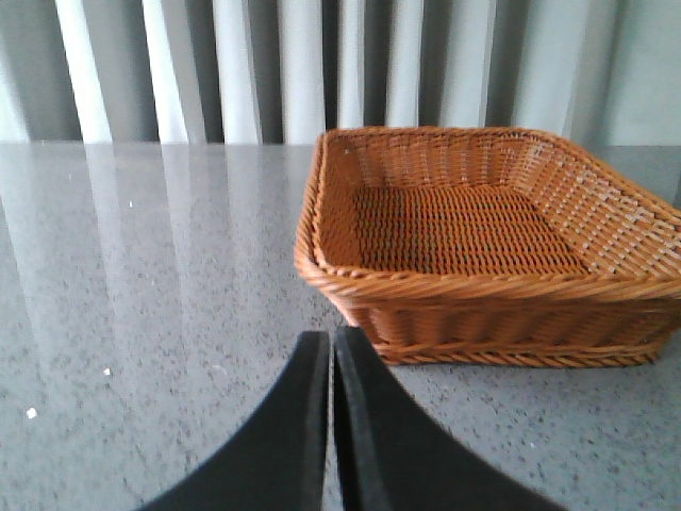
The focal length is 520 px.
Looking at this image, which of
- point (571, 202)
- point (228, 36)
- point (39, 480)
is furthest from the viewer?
point (228, 36)

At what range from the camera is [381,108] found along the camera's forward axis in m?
0.775

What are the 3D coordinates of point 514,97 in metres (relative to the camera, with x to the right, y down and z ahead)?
(0.248, -0.192, 0.750)

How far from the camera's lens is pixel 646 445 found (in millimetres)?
252

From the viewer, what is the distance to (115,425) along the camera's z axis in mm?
266

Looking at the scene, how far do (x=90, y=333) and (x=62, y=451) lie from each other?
0.099m

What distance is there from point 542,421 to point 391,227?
0.226 m

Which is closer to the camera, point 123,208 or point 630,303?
point 630,303

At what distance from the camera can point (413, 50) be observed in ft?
2.330

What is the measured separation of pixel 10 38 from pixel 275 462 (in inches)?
33.36

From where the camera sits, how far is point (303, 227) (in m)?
0.326

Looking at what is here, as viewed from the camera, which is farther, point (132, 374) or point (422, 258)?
point (422, 258)

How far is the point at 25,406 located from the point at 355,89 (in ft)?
1.890

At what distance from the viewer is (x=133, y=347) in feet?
1.060

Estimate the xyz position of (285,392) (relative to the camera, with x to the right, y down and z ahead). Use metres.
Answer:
(-0.009, 0.026, 0.086)

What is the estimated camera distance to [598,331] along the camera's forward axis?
0.287 m

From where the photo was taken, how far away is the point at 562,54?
69.6 centimetres

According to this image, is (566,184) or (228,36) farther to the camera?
(228,36)

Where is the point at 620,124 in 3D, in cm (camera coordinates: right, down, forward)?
(40.2, -15.5, 75.7)

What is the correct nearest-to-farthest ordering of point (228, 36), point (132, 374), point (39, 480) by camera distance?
point (39, 480), point (132, 374), point (228, 36)

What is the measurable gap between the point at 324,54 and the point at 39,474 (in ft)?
2.047

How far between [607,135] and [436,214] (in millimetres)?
428

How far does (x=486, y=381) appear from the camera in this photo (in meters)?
0.294
